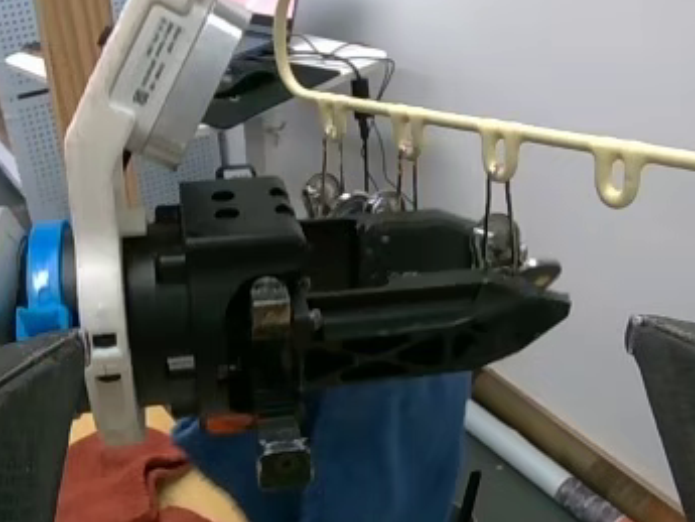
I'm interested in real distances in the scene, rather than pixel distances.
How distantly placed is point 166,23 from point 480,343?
0.107m

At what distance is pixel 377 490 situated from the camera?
25.5 centimetres

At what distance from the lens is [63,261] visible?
0.181 metres

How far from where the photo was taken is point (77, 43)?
1.579ft

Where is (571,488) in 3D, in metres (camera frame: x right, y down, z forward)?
(0.318, 0.326, 1.148)

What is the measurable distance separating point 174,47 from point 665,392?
0.117 metres

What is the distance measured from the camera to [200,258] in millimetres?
175

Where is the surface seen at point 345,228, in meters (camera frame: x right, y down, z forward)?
(-0.001, -0.009, 0.221)

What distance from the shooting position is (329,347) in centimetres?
18.6

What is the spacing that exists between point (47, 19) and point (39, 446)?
0.447m

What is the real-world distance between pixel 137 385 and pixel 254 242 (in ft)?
0.140

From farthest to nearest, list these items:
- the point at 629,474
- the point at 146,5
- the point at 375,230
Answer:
the point at 629,474
the point at 375,230
the point at 146,5

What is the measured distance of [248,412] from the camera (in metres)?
0.192

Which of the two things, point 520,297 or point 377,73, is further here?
point 377,73

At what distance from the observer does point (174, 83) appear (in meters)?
0.168

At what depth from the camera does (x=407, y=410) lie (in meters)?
0.247

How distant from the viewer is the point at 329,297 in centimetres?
18.9

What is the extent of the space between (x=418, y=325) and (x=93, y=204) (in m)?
0.080

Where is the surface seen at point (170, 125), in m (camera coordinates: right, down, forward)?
(-0.039, -0.030, 0.172)

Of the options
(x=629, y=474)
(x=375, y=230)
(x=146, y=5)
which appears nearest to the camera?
(x=146, y=5)

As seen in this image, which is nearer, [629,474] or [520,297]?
[520,297]

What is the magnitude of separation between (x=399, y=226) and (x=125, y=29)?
9.4cm

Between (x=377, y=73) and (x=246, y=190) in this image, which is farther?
(x=377, y=73)
